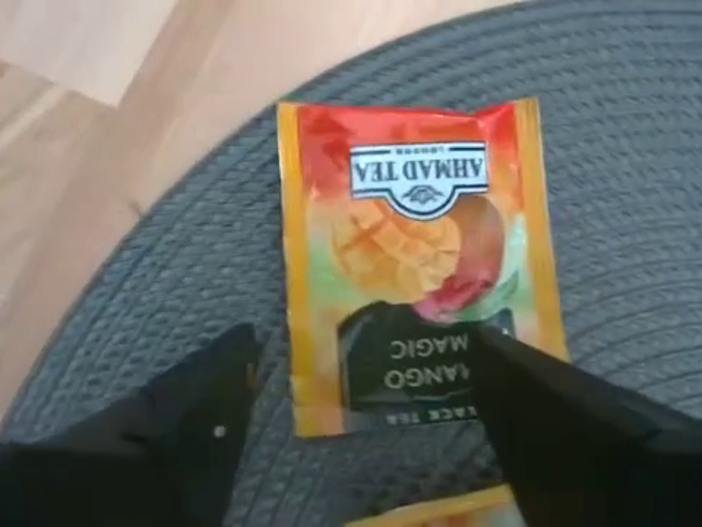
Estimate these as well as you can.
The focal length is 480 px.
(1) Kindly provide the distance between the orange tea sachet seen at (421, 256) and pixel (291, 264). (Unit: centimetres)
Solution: 2.9 centimetres.
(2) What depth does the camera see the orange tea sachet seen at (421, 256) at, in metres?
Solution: 0.108 metres.
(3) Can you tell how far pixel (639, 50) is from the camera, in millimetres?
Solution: 134 millimetres.
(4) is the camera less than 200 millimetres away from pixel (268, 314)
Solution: Yes.
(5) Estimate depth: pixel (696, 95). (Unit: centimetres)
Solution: 13.3 centimetres.
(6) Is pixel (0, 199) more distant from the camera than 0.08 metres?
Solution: Yes.
